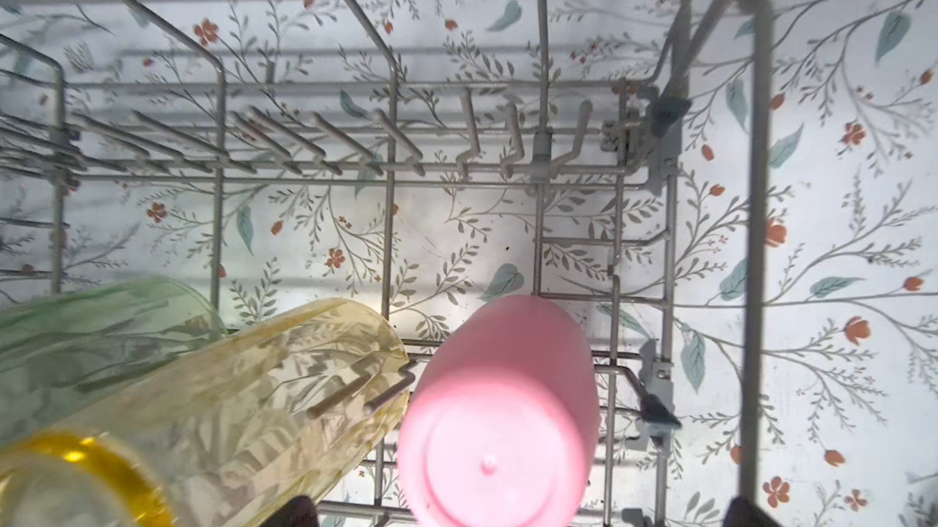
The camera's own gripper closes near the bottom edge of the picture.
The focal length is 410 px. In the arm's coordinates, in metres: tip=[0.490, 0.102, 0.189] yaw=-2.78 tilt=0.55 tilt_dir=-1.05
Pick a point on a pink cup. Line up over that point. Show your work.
Pink cup: at (499, 434)
Where the gripper would land: (524, 472)
Gap right in the picture ≈ -0.008 m
Gap up in the picture ≈ 0.010 m
Picture right, in the arm's axes = (cos(yaw), sin(yaw)) = (cos(-2.78), sin(-2.78)) = (-0.935, -0.354)
Picture up, in the arm's axes = (-sin(yaw), cos(yaw)) = (0.354, -0.935)
Move = gap right × picture right + gap up × picture up = -0.008 × (-0.935, -0.354) + 0.010 × (0.354, -0.935) = (0.011, -0.007) m
Goal = tip + move = (0.490, 0.102) + (0.011, -0.007) = (0.501, 0.095) m
Length of the move = √(0.011² + (-0.007)²) = 0.013 m
Lined up already (within 0.02 m)? 0.013 < 0.02, so yes
